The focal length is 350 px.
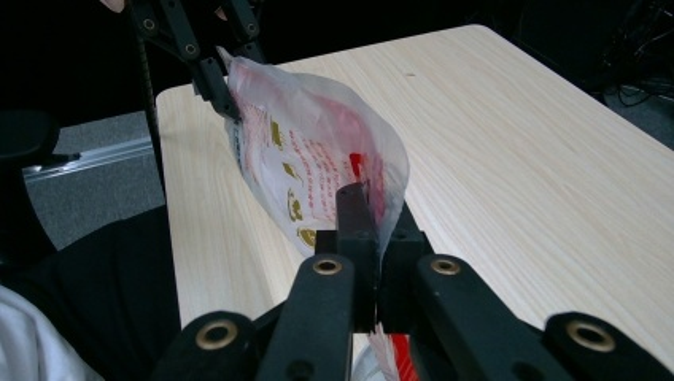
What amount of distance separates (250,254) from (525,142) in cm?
36.6

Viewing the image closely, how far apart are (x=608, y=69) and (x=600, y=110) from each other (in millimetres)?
1252

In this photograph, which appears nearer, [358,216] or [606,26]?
[358,216]

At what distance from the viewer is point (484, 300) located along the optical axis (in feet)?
0.203

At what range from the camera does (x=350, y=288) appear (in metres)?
0.066

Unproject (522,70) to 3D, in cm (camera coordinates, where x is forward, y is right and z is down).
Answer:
(54.9, 29.7, -19.1)

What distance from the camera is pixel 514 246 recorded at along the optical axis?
1.135ft

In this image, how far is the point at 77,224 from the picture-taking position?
3.608 ft

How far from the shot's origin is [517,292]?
316 mm

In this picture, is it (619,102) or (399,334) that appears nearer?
(399,334)

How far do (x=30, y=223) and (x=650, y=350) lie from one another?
2.309ft

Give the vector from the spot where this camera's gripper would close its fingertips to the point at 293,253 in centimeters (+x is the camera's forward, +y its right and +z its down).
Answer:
(22.9, -5.1, 5.6)

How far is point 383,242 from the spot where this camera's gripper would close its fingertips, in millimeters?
31

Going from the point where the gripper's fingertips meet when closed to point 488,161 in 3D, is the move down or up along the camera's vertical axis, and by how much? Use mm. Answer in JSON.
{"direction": "up", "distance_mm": 42}

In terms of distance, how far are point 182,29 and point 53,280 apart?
364mm

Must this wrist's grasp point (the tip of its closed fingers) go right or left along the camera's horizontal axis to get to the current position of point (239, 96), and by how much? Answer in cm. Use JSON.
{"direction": "left", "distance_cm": 6.4}

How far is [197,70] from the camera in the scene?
0.198 metres

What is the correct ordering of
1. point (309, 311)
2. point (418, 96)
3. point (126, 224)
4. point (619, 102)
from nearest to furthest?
1. point (309, 311)
2. point (126, 224)
3. point (418, 96)
4. point (619, 102)

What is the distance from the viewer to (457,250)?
344 mm

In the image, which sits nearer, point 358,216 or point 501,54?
point 358,216

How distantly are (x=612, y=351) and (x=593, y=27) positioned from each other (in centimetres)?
161.4

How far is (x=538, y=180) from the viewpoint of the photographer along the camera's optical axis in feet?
1.321

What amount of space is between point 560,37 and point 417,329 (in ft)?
5.350

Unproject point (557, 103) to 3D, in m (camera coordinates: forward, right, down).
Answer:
(0.494, 0.318, -0.124)

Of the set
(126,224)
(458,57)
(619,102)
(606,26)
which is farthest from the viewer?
(619,102)

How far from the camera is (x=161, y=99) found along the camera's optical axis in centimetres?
50.7

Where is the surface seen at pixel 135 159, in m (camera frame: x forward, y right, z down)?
(1.272, -0.742, -0.113)
